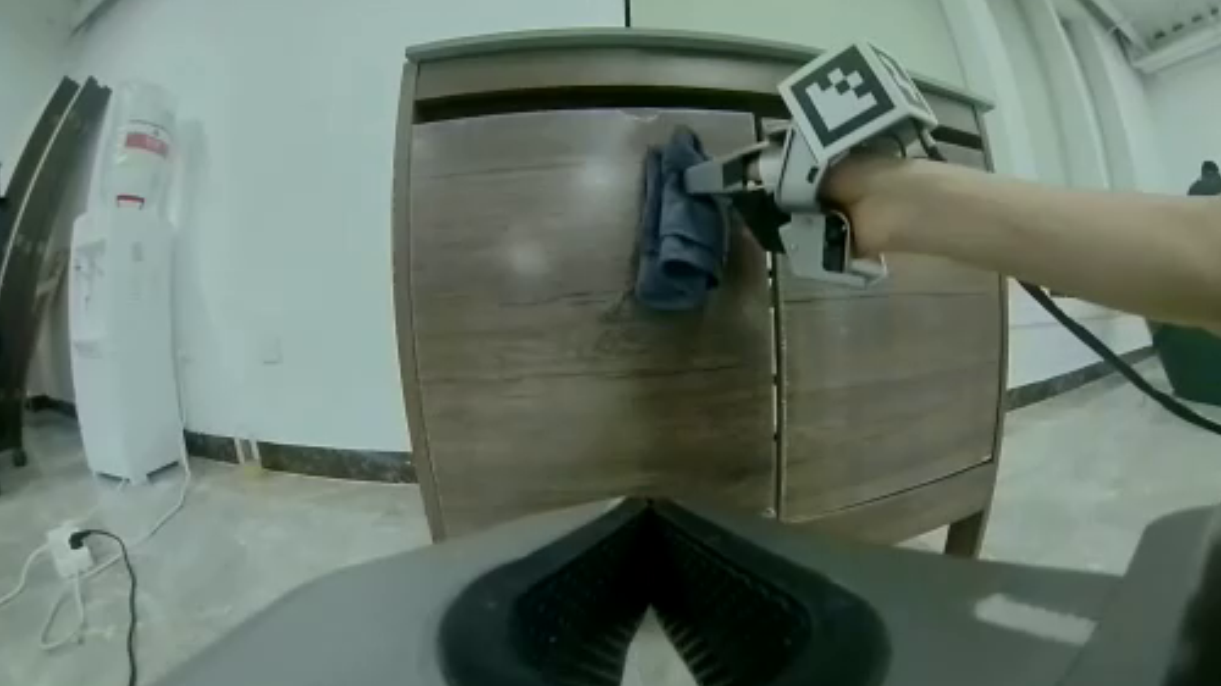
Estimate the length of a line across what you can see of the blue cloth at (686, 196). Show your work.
Physical size ≈ 16.7 cm
Opposite edges: (677, 312), (692, 131)
Apparent size = √((692 - 677)² + (312 - 131)²) = 182 px
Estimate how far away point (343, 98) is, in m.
0.768
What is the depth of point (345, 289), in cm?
81.7
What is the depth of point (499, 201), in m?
0.329
